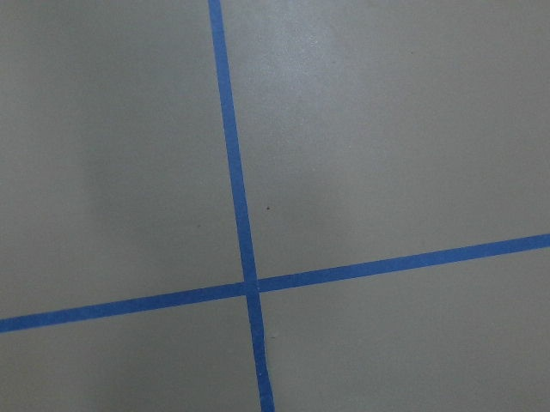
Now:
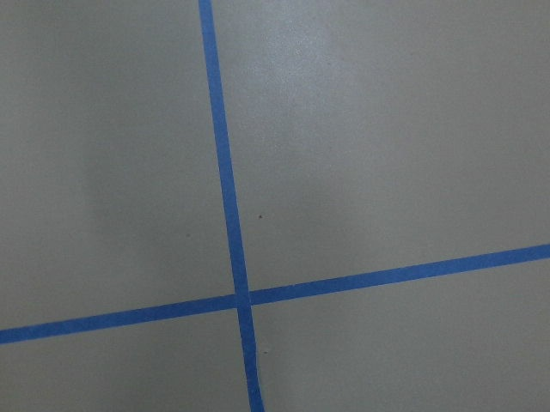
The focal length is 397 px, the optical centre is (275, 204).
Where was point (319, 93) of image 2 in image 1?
[324, 90]
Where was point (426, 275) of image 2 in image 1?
[426, 264]
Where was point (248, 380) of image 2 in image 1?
[257, 364]
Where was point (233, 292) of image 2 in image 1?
[242, 280]
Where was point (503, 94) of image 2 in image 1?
[499, 92]
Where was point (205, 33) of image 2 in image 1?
[215, 32]
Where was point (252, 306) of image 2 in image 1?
[260, 294]
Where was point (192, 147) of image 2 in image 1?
[202, 141]
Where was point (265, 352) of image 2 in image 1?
[272, 337]
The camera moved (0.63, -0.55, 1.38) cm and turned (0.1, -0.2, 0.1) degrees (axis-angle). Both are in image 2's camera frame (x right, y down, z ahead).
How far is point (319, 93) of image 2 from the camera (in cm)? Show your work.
Match in image 1: (324, 90)
Lens distortion: small
With the camera's turn undone = (324, 90) rotated by (-0.1, 0.2, -0.1) degrees = (325, 91)
Shift in x = 325 - 319 = 6 px, too small to triangulate
Estimated depth ≈ 30.9 cm
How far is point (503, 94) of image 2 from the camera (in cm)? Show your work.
Match in image 1: (499, 92)
Lens distortion: small
With the camera's turn undone = (499, 92) rotated by (-0.1, 0.2, -0.1) degrees = (501, 92)
Shift in x = 501 - 503 = -2 px, too small to triangulate
Estimated depth ≈ 30.9 cm
